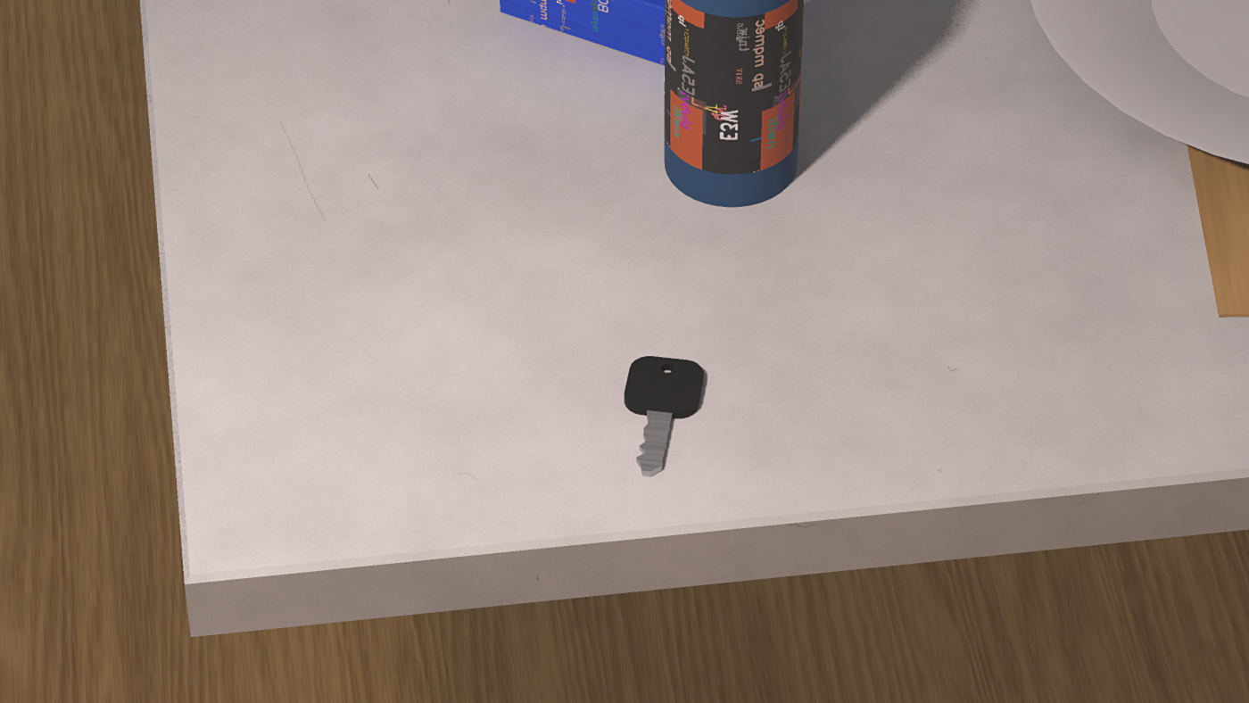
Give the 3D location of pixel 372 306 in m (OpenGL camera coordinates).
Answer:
(-0.083, 0.015, -1.339)

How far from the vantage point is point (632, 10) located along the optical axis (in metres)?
1.414

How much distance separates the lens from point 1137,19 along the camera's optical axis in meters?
1.430

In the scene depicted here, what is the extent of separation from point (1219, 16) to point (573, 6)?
9.00 inches

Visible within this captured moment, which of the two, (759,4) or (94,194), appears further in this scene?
(94,194)

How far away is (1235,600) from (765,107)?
1.098 metres

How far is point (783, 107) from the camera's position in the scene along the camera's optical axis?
4.431 ft

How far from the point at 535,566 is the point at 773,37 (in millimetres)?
194

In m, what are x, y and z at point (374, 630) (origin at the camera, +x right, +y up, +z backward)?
(-0.146, -0.162, -2.359)

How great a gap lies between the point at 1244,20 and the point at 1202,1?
0.018 metres

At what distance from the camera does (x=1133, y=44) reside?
1.416 meters

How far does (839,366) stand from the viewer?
51.90 inches

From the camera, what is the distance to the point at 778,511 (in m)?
1.272

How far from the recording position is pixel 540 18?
1.438 m

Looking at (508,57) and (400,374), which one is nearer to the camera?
(400,374)

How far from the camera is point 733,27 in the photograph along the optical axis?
4.321 feet

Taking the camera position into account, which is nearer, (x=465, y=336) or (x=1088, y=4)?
(x=465, y=336)
